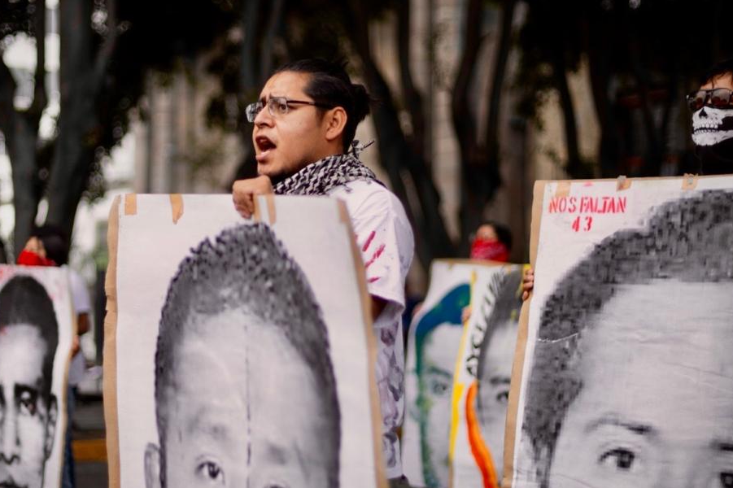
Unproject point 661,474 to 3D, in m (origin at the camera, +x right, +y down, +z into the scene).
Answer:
(0.76, 0.60, 3.27)

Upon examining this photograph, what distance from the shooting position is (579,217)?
3.52 meters

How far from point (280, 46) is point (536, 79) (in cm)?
369

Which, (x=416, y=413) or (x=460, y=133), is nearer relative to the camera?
(x=416, y=413)

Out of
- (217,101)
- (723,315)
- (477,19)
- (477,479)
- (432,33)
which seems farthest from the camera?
(432,33)

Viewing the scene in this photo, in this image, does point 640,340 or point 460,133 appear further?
point 460,133

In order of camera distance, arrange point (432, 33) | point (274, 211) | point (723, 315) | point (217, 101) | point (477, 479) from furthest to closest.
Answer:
point (432, 33), point (217, 101), point (477, 479), point (723, 315), point (274, 211)

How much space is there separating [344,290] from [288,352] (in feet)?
0.75

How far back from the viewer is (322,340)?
8.64ft

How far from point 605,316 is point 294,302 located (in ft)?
3.56

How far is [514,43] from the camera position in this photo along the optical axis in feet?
58.6

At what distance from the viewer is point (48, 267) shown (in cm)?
616

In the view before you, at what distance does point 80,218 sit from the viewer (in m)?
33.5

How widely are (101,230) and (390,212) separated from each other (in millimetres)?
31195

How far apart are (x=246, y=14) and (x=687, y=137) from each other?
654cm

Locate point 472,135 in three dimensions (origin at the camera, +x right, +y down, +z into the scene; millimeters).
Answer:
(1115, -1145, 13335)

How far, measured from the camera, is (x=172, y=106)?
33211 mm

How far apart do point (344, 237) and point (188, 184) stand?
29.2 m

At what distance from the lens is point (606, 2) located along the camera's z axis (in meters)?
14.3

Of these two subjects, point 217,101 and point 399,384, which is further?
point 217,101

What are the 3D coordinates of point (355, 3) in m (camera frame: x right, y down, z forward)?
(-0.12, -2.53, 13.31)

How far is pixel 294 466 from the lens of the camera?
2.66 m

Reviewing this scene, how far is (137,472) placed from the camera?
9.93 ft
